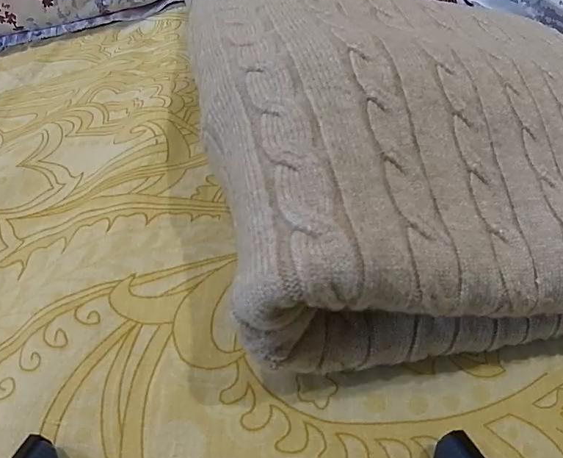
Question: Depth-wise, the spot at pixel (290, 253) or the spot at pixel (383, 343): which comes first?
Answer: the spot at pixel (290, 253)

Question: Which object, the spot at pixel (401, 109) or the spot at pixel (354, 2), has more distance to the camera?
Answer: the spot at pixel (354, 2)

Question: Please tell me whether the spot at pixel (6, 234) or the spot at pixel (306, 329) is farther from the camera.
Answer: the spot at pixel (6, 234)

